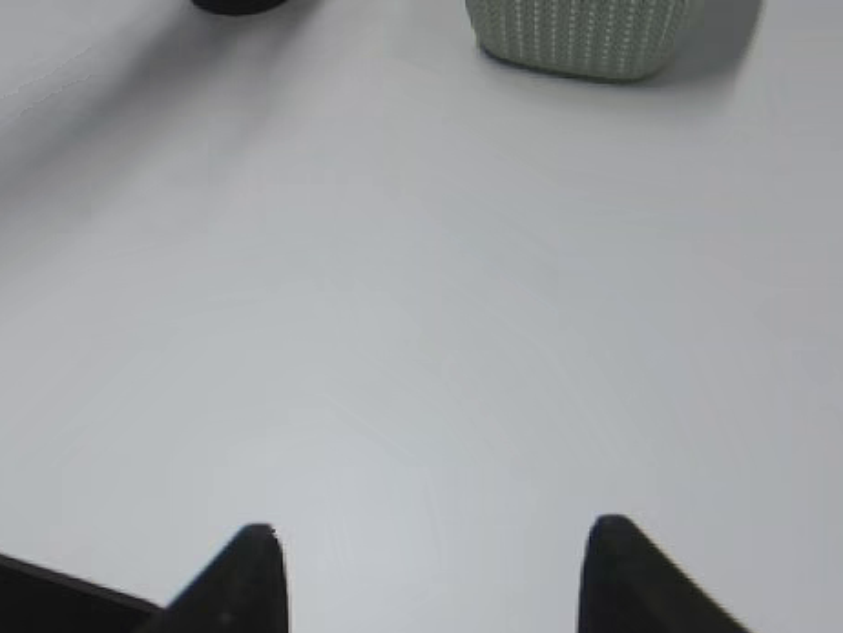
the woven basket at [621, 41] vertical offset from gripper line, tool frame:
up by 5 cm
sideways offset of the woven basket from fingertips:
right by 11 cm
